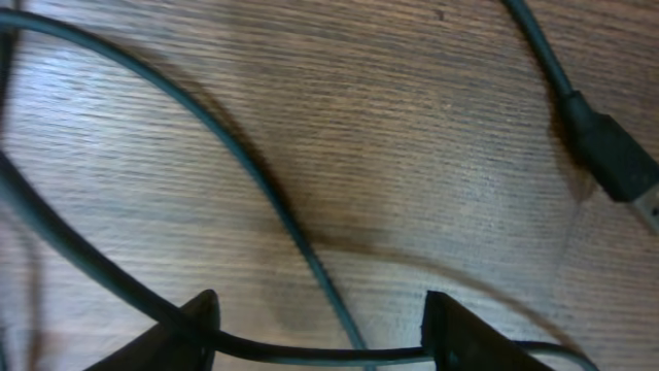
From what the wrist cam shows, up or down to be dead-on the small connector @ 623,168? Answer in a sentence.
For the jaws to point directly at the small connector @ 623,168, the camera frame direction is up.
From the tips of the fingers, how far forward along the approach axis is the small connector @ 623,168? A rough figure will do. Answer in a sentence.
Along the tool axis, the small connector @ 623,168 sits beyond the tool tip by 26 millimetres.
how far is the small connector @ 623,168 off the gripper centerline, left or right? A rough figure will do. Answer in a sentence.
To line the gripper up with the small connector @ 623,168, it needs to move 94 millimetres to the right.
